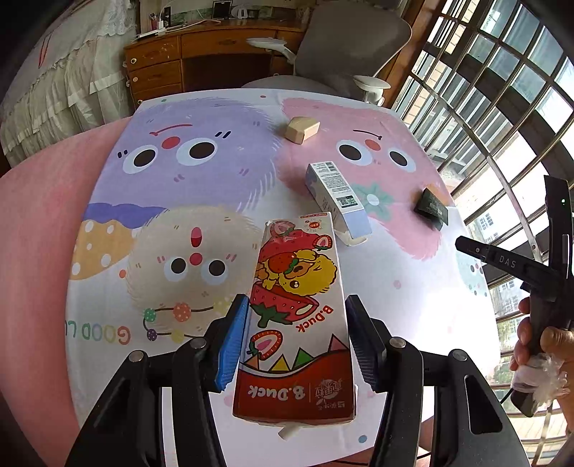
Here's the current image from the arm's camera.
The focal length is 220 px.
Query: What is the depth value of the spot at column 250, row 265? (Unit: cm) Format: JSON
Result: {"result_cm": 23.9}
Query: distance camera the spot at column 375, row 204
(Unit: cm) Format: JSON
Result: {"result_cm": 31.4}
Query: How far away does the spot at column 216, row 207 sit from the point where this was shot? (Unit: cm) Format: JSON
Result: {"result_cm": 26.2}
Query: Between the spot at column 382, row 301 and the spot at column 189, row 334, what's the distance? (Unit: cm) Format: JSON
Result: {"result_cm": 22.1}
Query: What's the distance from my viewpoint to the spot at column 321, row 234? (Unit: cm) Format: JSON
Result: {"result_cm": 14.5}
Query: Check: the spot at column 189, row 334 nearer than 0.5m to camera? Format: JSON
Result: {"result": true}
